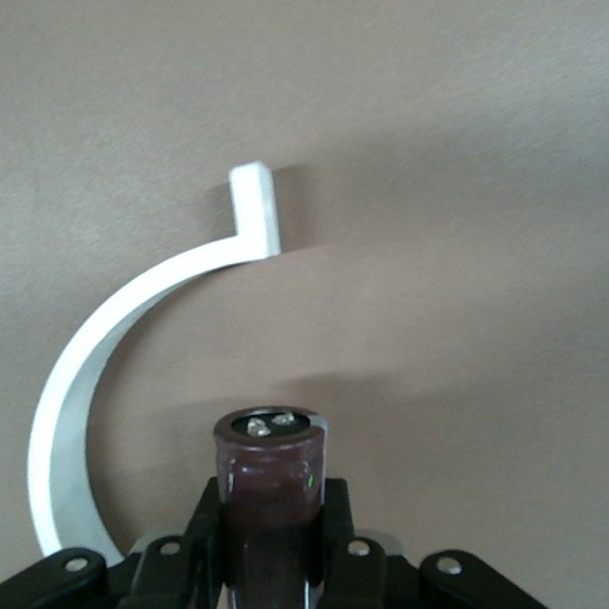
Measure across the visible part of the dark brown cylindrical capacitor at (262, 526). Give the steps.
Physical span ~ 2.5 cm
Edge pixels: (224, 526), (321, 526)
Span in pixels = 321 - 224 = 97 px
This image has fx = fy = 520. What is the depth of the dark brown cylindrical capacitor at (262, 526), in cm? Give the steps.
Distance = focal length * physical span / span in pixels = 520 * 2.5 / 97 = 13.4 cm
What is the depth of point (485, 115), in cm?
15.3
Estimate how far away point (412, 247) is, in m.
0.16
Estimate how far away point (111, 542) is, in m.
0.19
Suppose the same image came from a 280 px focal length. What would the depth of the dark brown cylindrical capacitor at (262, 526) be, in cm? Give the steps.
Distance = focal length * physical span / span in pixels = 280 * 2.5 / 97 = 7.2 cm
